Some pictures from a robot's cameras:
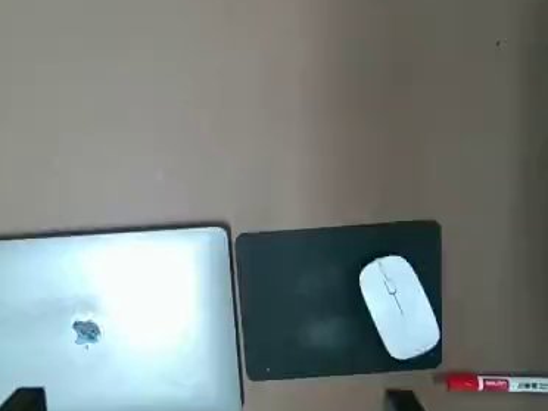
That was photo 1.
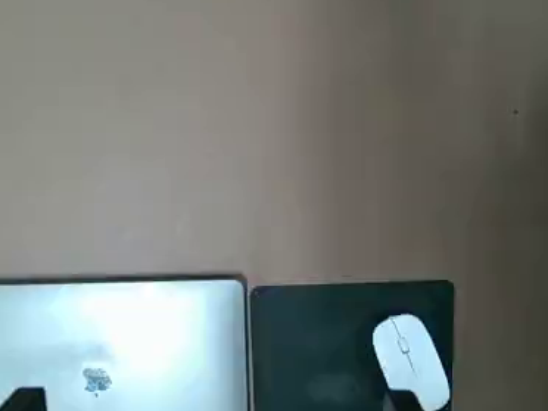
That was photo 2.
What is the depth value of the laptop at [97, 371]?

Roughly 58.0 cm

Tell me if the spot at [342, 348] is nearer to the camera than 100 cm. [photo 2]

Yes

